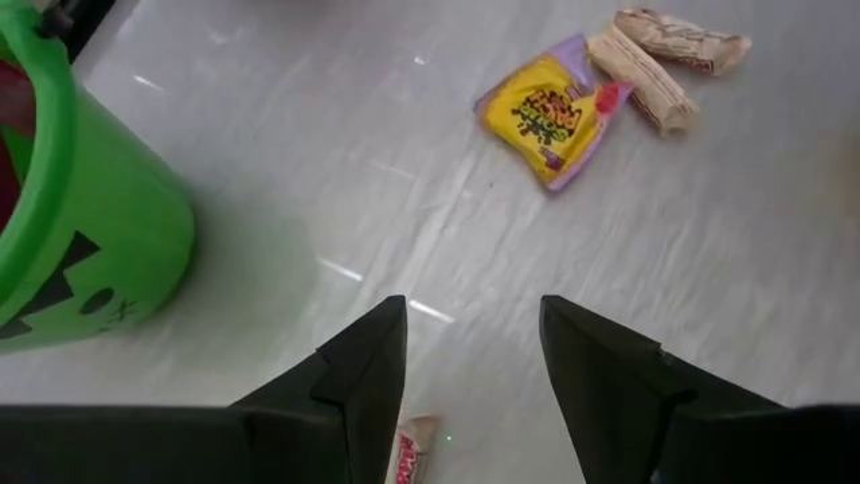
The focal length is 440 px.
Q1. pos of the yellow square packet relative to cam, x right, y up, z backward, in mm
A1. [70, 84, -267]

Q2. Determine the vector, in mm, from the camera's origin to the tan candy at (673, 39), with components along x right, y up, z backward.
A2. [149, 128, -267]

